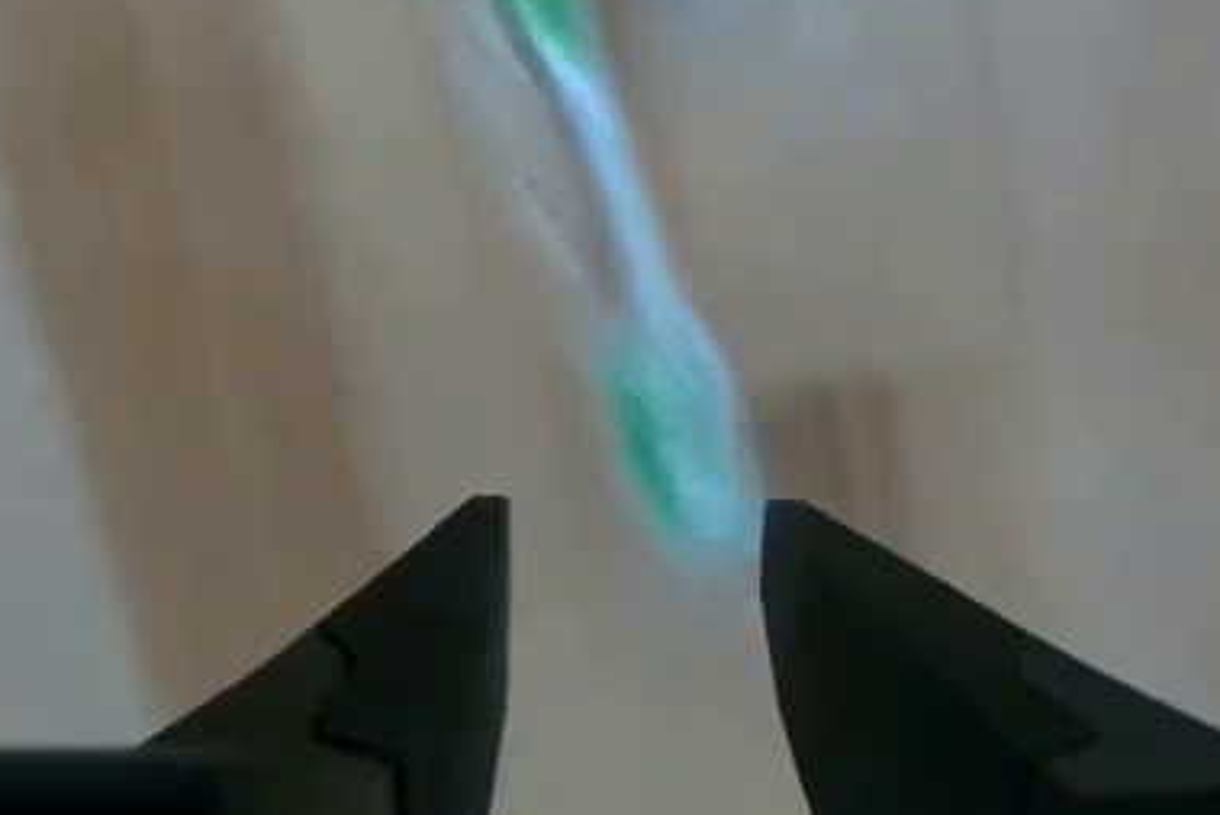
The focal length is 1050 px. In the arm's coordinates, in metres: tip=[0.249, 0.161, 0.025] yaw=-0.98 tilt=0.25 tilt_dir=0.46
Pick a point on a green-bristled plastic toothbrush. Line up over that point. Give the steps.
Green-bristled plastic toothbrush: pixel (661, 375)
Going straight down, the gripper lands at: (606, 470)
Error right in the image ≈ 0.008 m
Error up in the image ≈ 0.013 m
Image right, in the arm's axes = (cos(yaw), sin(yaw)) = (cos(-0.98), sin(-0.98)) = (0.557, -0.830)
Image up, in the arm's axes = (-sin(yaw), cos(yaw)) = (0.830, 0.557)
Move = error right × image right + error up × image up = 0.008 × (0.557, -0.830) + 0.013 × (0.830, 0.557) = (0.015, 0.001) m
New position = tip + move = (0.249, 0.161) + (0.015, 0.001) = (0.264, 0.162) m
Length of the move = √(0.015² + 0.001²) = 0.015 m
Lined up before the move (within 0.02 m)? 0.015 < 0.02, so yes
